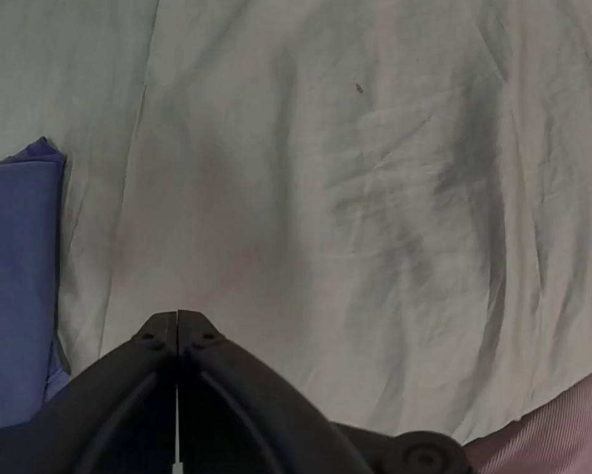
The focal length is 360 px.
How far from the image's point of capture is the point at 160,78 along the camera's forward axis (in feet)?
0.65

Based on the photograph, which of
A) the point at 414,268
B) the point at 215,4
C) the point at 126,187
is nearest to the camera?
the point at 414,268

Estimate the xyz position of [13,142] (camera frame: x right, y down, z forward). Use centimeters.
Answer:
(-21.4, -6.8, 20.5)

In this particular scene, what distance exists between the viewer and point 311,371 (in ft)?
0.52

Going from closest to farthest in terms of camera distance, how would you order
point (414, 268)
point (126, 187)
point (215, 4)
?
point (414, 268) < point (126, 187) < point (215, 4)

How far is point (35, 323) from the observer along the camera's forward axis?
162 mm

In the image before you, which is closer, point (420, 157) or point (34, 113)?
point (420, 157)

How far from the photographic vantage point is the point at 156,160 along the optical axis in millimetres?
186

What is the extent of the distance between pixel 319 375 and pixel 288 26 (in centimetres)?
19.3

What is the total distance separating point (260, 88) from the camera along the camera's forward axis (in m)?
0.19

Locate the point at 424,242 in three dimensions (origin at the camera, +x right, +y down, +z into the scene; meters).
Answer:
(0.061, 0.004, 0.165)

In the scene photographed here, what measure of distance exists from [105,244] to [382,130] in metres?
0.16

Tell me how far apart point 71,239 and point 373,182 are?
0.17m

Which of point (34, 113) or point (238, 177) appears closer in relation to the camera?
point (238, 177)

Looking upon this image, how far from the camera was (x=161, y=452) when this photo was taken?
8.0 cm

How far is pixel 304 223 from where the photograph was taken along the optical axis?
0.17 m

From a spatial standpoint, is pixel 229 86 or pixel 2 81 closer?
pixel 229 86

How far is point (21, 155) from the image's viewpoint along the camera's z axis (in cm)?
19.5

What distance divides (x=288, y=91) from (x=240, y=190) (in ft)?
0.20

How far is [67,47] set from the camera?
8.60 inches

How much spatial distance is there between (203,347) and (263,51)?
17.5 cm

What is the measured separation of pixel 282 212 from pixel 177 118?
0.09 meters

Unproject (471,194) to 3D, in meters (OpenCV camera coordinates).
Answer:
(0.088, -0.016, 0.167)
